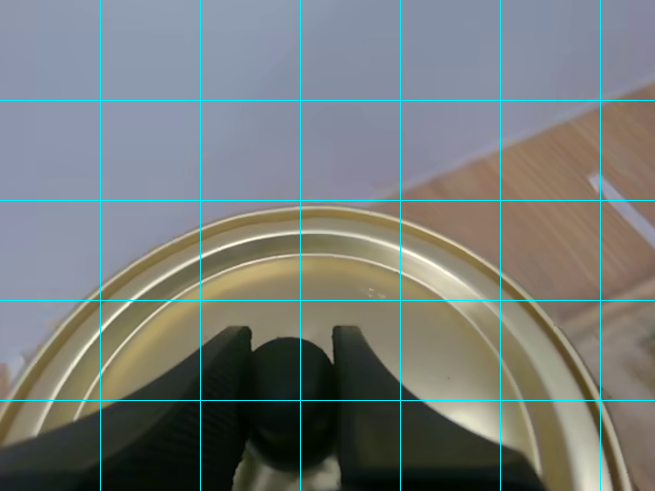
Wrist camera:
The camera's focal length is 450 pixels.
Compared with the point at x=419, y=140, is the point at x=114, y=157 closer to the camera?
Yes.
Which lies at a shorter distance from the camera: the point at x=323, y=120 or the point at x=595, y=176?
The point at x=323, y=120.
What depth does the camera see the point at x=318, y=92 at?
23.7 cm.
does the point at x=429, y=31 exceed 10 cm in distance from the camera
Yes.
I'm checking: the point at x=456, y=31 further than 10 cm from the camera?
Yes.
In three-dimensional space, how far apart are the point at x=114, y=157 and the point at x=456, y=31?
19.0 cm.
